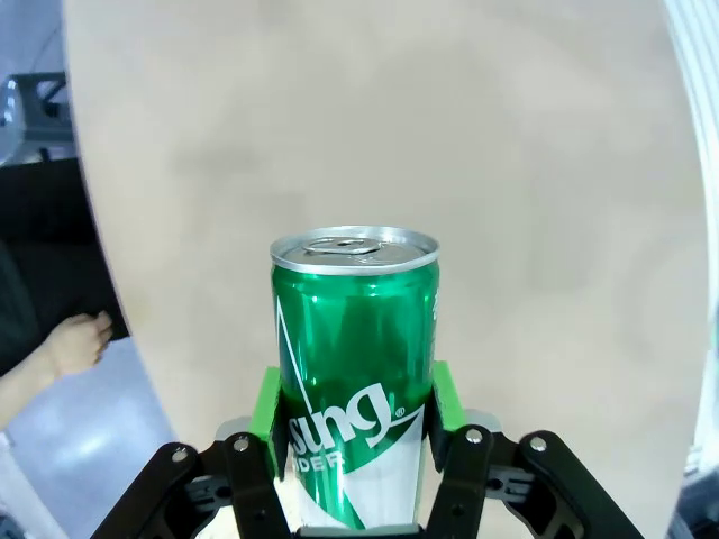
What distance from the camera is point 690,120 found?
10.09 inches

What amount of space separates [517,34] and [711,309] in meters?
0.316

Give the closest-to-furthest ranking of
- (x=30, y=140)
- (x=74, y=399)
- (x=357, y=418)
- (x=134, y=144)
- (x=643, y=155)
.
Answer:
(x=357, y=418) → (x=643, y=155) → (x=134, y=144) → (x=30, y=140) → (x=74, y=399)

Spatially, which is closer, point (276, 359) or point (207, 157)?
point (207, 157)

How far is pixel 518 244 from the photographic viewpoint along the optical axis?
0.312 meters

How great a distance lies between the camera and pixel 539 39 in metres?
0.265

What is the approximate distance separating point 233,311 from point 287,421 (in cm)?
25.7

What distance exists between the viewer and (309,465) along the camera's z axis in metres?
0.123

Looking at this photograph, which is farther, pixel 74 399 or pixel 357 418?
pixel 74 399

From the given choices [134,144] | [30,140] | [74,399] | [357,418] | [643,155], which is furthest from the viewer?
[74,399]

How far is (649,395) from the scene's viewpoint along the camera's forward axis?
0.326 m

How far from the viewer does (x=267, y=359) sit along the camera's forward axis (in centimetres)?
37.3

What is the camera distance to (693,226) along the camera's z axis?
28.1cm

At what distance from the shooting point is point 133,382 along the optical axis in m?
1.455

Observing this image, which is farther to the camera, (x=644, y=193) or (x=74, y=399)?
(x=74, y=399)

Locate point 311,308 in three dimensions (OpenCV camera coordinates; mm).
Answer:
(-13, 9, 108)

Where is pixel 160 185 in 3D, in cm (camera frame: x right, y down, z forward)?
(-18.6, -8.5, 34.6)

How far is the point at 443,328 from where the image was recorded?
0.340 m

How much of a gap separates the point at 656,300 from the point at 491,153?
0.207 metres

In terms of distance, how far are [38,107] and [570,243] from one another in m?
1.413

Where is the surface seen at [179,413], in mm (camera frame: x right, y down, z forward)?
(-201, 154, 409)

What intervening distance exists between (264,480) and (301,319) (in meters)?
0.044

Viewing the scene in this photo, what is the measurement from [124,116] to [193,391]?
0.292 meters
